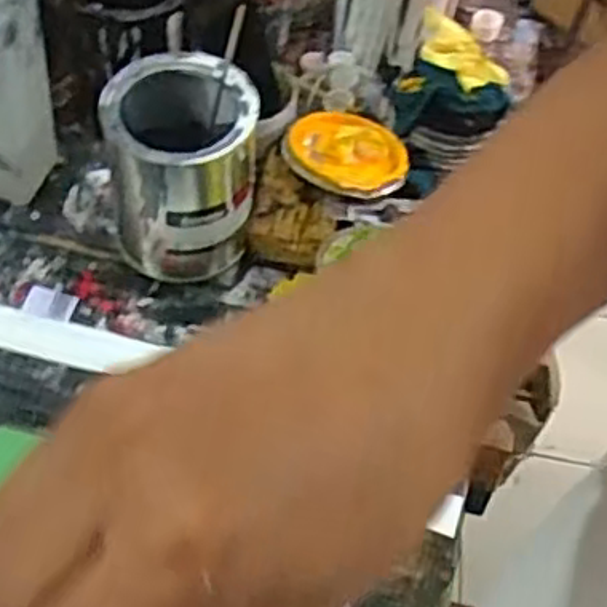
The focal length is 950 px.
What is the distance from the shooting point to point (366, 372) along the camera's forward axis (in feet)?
0.711

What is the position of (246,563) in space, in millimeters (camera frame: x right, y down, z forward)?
(-11, 48, 178)

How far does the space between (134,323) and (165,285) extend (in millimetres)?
40

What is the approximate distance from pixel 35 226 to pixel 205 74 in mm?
199

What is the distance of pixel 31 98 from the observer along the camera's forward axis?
2.328 ft

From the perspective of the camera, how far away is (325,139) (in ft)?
2.597

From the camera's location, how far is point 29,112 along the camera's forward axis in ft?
2.358

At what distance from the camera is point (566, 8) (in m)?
2.056

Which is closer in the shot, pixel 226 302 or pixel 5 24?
pixel 5 24

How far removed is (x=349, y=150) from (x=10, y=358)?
1.049 feet

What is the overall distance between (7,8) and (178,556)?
1.798ft

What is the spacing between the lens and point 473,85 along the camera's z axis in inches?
31.28

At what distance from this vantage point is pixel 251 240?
74.9 cm

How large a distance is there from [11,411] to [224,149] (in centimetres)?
24.2

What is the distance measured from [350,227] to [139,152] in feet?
0.651

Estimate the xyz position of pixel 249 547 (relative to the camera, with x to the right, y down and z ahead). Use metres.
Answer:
(-0.010, 0.045, 0.180)

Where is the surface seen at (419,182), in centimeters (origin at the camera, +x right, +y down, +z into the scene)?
(9.9, -10.5, 83.0)

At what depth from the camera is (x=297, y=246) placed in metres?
0.754

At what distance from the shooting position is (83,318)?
74.0 cm
